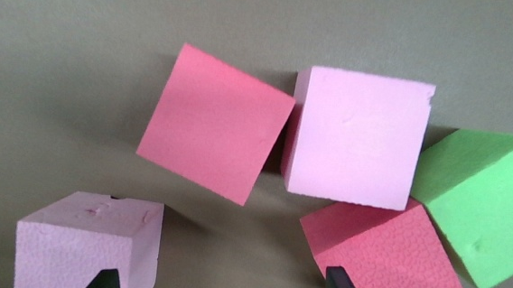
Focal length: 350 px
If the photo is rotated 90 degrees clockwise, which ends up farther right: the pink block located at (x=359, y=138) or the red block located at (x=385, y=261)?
the pink block

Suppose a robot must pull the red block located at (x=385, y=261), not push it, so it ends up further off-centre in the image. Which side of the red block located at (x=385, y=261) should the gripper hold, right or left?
right

